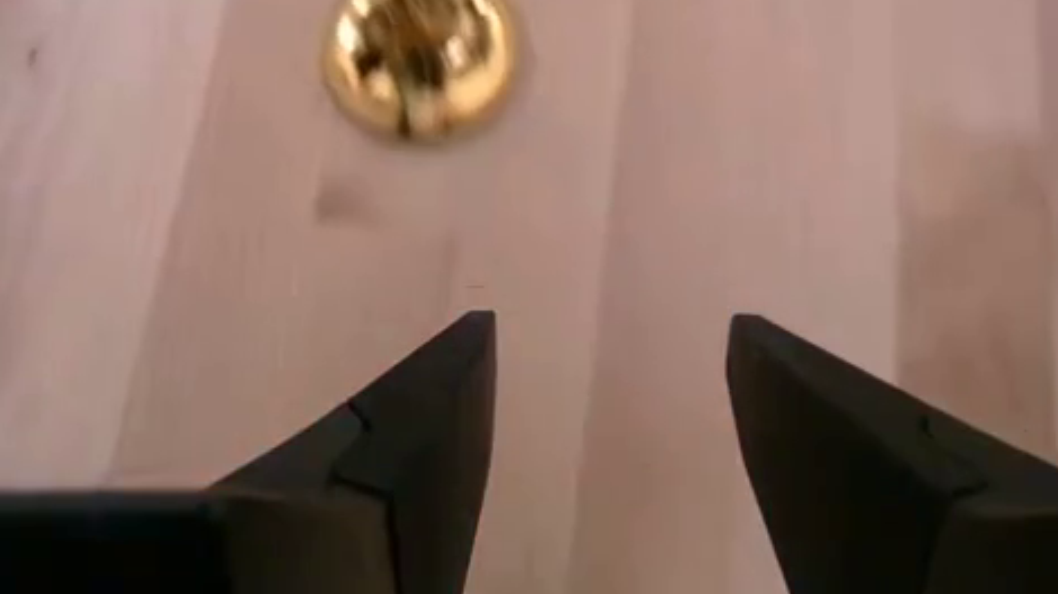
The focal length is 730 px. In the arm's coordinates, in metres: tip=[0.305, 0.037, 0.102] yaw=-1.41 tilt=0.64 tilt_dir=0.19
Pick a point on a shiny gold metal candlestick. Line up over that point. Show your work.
Shiny gold metal candlestick: pixel (417, 64)
Spot straight below the gripper: (595, 391)
Gap right in the image ≈ -0.057 m
Gap up in the image ≈ 0.103 m
Image right, in the arm's axes = (cos(yaw), sin(yaw)) = (cos(-1.41), sin(-1.41)) = (0.160, -0.987)
Image up, in the arm's axes = (-sin(yaw), cos(yaw)) = (0.987, 0.160)
Move = gap right * image right + gap up * image up = -0.057 * (0.160, -0.987) + 0.103 * (0.987, 0.160) = (0.093, 0.073) m
Target = tip + move = (0.305, 0.037) + (0.093, 0.073) = (0.398, 0.110) m
Length of the move = sqrt(0.093^2 + 0.073^2) = 0.118 m
Lined up to begin with (within 0.02 m)? 0.118 >= 0.02, so no
